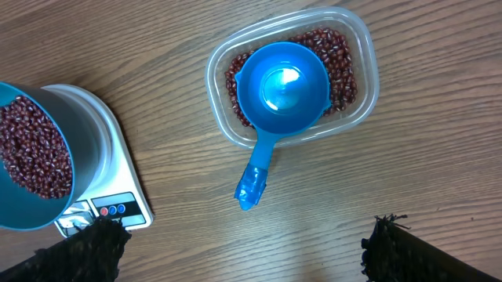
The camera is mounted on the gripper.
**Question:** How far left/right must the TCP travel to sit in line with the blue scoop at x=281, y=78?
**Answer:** Right by 32 mm

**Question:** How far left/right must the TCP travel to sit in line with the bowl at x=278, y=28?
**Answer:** Right by 26 mm

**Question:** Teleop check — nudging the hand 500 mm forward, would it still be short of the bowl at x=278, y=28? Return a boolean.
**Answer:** False

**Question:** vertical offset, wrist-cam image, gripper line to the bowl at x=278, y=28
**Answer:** Up by 68 mm

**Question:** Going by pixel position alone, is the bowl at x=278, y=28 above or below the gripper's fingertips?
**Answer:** Above

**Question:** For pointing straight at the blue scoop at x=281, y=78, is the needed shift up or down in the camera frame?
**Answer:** Up

